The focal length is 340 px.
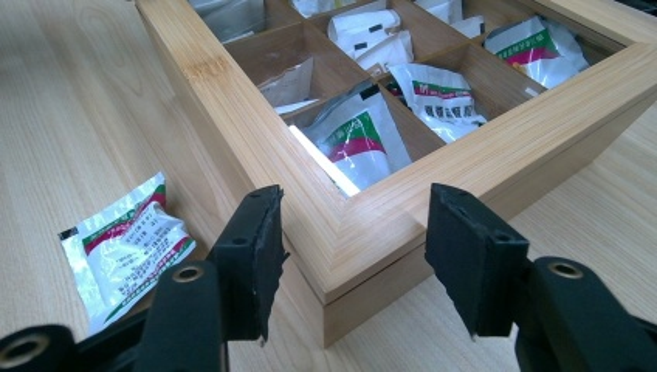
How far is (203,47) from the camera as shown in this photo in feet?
0.535

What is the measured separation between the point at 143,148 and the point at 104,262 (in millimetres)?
90

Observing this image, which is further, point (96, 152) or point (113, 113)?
point (113, 113)

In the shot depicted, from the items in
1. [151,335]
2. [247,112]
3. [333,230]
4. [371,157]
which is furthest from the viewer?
[371,157]

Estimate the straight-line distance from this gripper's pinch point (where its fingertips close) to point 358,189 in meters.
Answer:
0.043

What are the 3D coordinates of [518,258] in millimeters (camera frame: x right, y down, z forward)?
(38, 14, 66)

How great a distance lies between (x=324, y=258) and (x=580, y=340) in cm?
6.5

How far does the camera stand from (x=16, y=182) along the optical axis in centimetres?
22.4

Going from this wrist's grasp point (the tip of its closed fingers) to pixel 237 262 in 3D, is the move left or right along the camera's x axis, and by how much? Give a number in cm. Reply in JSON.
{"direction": "left", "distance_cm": 2.7}

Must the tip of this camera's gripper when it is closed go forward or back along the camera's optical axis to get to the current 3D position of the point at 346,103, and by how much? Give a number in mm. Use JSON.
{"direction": "forward", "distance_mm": 45}

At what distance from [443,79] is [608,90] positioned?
0.073 m

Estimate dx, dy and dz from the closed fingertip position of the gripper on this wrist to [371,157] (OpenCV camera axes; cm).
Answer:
(1.1, -2.0, 4.2)

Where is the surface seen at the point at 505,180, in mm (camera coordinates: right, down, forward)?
(64, -2, 121)

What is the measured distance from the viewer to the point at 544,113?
14.0 cm

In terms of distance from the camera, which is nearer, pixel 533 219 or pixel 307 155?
pixel 307 155

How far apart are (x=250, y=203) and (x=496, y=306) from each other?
60 mm

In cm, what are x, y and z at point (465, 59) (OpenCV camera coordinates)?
(8.0, -7.4, 19.5)

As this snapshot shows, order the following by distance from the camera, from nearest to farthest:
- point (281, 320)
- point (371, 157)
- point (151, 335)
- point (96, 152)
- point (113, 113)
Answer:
1. point (151, 335)
2. point (371, 157)
3. point (281, 320)
4. point (96, 152)
5. point (113, 113)

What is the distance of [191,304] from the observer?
2.20 inches

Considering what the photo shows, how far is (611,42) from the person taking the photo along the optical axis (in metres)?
0.190

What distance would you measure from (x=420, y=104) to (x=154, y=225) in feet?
0.511

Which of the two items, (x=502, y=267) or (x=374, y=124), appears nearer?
(x=502, y=267)

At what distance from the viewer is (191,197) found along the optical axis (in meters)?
0.218

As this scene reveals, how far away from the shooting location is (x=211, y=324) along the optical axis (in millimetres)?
52

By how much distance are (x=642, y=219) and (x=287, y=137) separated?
0.236 metres

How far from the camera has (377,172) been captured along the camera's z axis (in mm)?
155

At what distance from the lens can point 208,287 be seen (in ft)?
0.196
